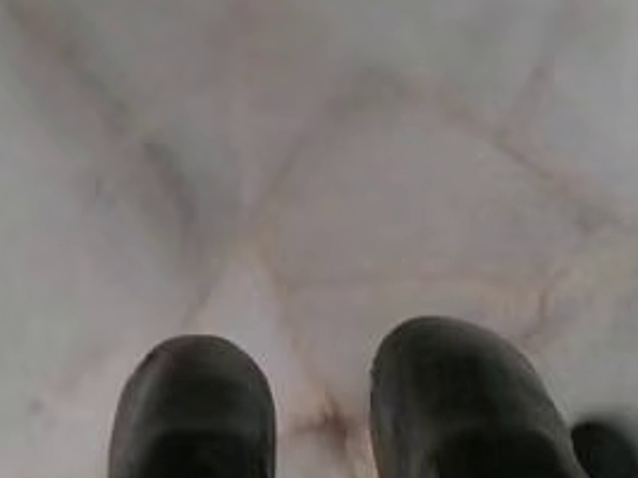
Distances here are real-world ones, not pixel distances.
Q1. How far would I have to move to get from the spot at pixel (252, 132) to the spot at pixel (524, 144) in a straight line?
A1. About 0.176 m

Q2. what's the real distance the spot at pixel (63, 328) to the spot at pixel (130, 108)
A2. About 0.156 m

Q3. Please verify whether the lens is less than 0.84 m from the spot at pixel (252, 32).
A3. Yes

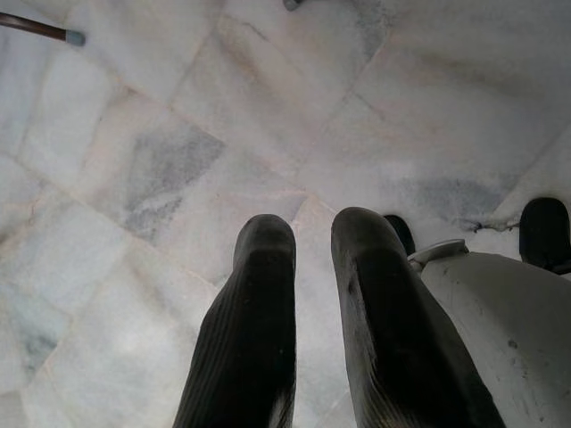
Q4. How far would I have to move to get from the spot at pixel (181, 79) to the spot at pixel (65, 266) in a straight line?
A4. About 0.461 m

Q5. what's the real distance the spot at pixel (197, 157) to the spot at pixel (87, 151)
A5. About 0.240 m

Q6. Please verify whether the lens is less than 0.4 m from the spot at pixel (65, 266).
A6. No

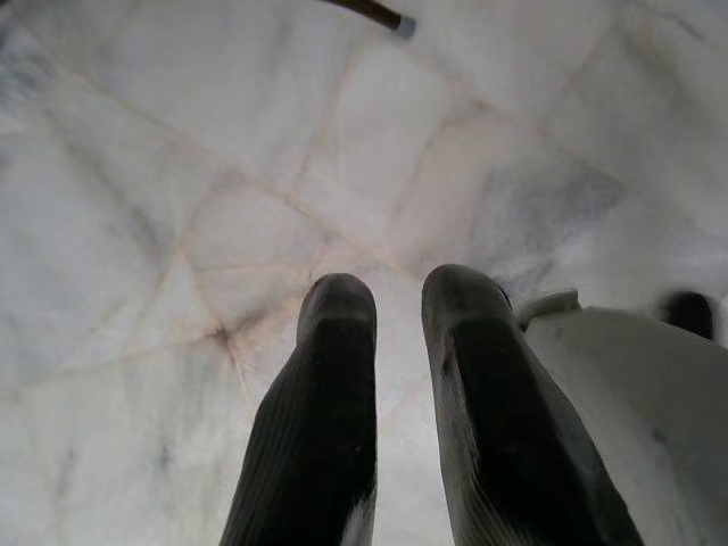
Q7. How far would I have to move to get from the spot at pixel (645, 81) to the spot at pixel (114, 456) in a straight line?
A7. About 0.910 m

Q8. what's the real distance the spot at pixel (463, 215) to the spot at pixel (520, 182)
A8. About 0.086 m

Q9. Please verify whether the lens is less than 0.4 m from the spot at pixel (512, 245).
A9. No

